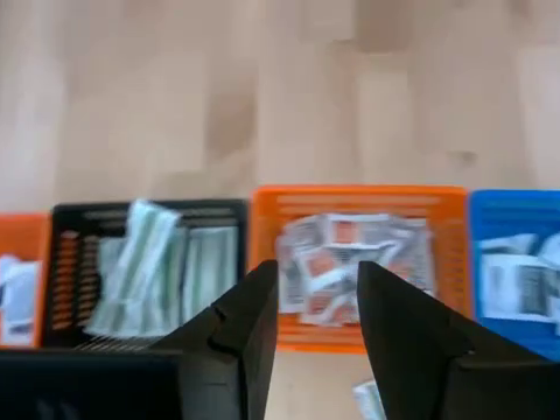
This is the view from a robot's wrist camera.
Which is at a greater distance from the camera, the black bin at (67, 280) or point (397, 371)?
Looks like the black bin at (67, 280).
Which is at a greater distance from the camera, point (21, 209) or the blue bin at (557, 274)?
Looks like point (21, 209).
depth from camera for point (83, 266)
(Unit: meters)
0.301 m or so.
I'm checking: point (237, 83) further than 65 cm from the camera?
no
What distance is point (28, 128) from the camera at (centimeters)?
That's 35.5 cm.
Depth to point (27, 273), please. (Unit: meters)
Maybe 0.317 m.
